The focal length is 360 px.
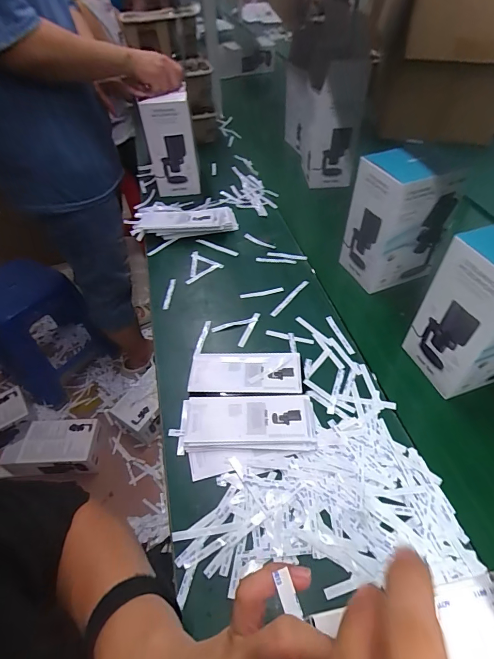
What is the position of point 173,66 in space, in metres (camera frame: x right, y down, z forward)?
(-0.170, -0.608, 0.831)

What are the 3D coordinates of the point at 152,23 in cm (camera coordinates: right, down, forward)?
(-24.9, -80.8, 95.1)

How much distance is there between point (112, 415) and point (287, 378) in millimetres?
1021

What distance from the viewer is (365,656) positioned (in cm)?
13.1

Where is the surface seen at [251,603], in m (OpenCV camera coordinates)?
(0.003, 0.163, 0.214)

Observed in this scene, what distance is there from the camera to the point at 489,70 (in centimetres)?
110.1

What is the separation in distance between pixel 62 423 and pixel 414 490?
3.892 ft

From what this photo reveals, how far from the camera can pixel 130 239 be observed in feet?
6.409

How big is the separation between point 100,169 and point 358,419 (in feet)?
2.951

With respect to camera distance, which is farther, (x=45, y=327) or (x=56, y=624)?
(x=45, y=327)

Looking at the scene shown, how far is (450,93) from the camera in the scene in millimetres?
1156

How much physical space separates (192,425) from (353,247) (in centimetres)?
48.6

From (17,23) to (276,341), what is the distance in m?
0.720

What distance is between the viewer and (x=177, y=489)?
490 millimetres

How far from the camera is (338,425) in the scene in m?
0.538

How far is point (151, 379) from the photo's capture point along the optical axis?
1.348m

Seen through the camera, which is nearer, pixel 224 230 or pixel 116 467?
pixel 224 230

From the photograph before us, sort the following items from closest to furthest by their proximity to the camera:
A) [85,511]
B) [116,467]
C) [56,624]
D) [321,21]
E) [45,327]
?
[56,624], [85,511], [116,467], [321,21], [45,327]

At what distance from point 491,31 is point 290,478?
133.7 cm

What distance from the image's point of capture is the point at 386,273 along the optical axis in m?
0.711

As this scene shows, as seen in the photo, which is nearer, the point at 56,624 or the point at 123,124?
the point at 56,624

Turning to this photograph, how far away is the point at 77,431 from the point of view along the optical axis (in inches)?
49.12

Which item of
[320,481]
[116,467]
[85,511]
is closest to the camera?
[85,511]
